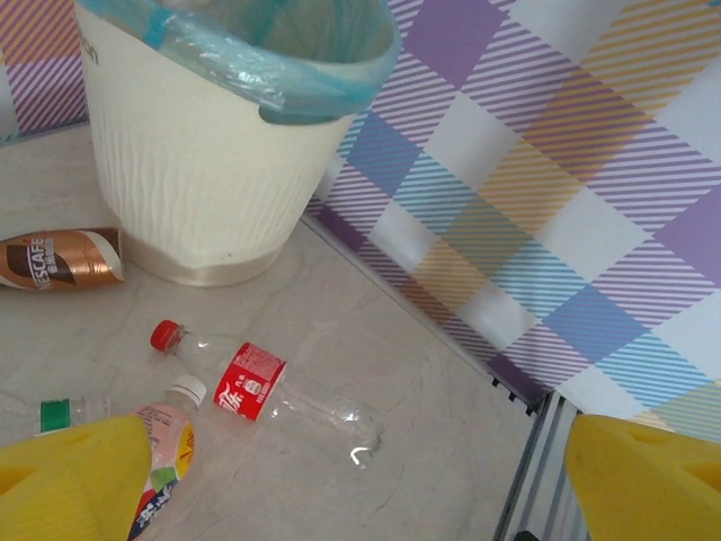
[request] Starting your eye at the red-label bottle located at (254, 383) in the image and moving it to the green-labelled bottle located at (56, 414), does your gaze move left or right?
a. left
b. right
[reply] a
[request] Is the right half of the image free of the pink bottle located at (163, 446)?
a. no
b. yes
[reply] b
[request] Scanning sideways across the image, starting from which edge, right or left, would the pink bottle located at (163, 446) turn up later?
a. right
b. left
[reply] a
[request] In a per-half count of items, which half's total, right or left, does the green-labelled bottle located at (56, 414) add to?
a. left
b. right
[reply] a
[request] With image x growing to the right, if the target is the brown bottle located at (56, 257) and the gripper is at the red-label bottle located at (254, 383), is the error (target x minus gripper x) negative or positive?
a. positive
b. negative
[reply] b
[request] If the image were displayed upside down on a monitor, which of the red-label bottle located at (254, 383) or the brown bottle located at (56, 257) would a viewer see further up the screen?
a. the brown bottle
b. the red-label bottle
[reply] b
